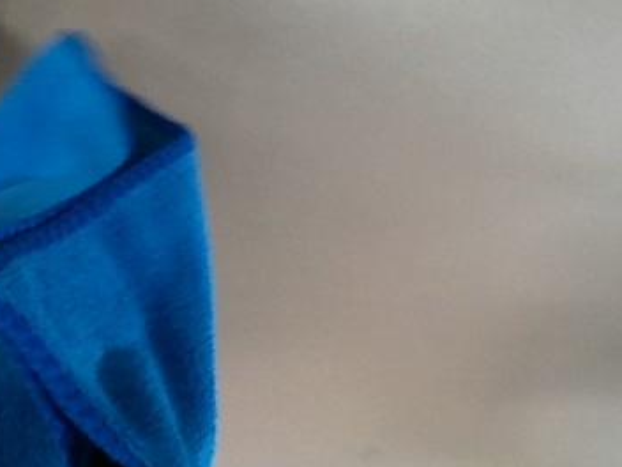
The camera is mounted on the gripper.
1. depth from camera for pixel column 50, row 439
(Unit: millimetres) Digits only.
134
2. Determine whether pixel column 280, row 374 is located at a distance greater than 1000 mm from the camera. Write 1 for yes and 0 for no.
0
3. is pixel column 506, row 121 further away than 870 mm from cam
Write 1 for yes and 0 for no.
0
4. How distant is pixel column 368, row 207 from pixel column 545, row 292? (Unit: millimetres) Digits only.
257
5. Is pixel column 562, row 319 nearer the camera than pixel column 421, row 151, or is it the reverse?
pixel column 421, row 151
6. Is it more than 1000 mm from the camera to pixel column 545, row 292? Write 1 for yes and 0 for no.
0
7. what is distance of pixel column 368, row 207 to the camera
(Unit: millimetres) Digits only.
535
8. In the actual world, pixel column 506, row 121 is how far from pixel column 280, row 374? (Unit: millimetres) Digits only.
272
